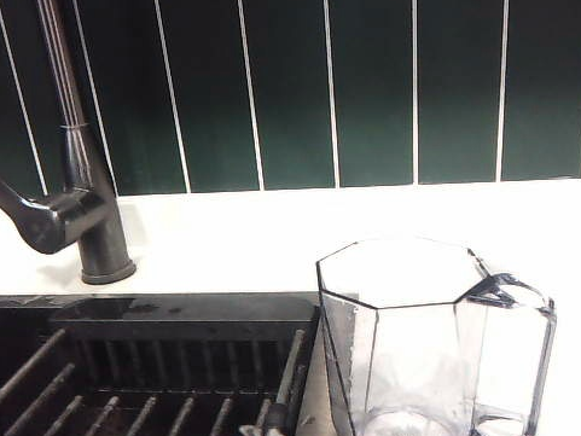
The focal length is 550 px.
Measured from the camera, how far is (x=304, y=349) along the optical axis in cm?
38.5

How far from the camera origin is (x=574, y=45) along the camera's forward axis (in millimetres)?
474

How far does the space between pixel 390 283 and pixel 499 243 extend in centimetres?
27.6

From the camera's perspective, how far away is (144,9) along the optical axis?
1.704 feet

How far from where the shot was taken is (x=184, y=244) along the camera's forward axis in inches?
22.88

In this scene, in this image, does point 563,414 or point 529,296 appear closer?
point 529,296

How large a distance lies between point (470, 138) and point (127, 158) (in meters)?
0.340

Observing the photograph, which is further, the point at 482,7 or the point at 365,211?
the point at 365,211

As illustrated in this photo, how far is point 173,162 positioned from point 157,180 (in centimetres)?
2.7

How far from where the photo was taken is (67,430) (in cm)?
41.9

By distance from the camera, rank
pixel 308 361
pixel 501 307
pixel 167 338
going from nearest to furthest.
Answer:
pixel 501 307, pixel 308 361, pixel 167 338

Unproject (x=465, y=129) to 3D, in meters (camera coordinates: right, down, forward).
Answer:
(0.164, -0.082, 0.510)

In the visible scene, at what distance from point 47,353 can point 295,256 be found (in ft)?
0.753

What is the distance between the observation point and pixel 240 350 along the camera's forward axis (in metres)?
0.424

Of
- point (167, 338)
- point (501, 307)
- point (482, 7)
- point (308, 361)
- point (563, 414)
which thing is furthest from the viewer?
point (482, 7)

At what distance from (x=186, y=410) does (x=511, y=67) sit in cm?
40.2

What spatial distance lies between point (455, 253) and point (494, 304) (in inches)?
1.93

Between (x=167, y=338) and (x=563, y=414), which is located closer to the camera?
(x=563, y=414)

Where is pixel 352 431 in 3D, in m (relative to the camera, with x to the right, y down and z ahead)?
(0.029, 0.101, 0.255)

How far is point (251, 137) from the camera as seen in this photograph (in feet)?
1.785

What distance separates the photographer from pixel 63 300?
18.84 inches

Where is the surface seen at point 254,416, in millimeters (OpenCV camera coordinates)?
(-28, 153, 422)

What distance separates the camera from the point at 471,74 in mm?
494
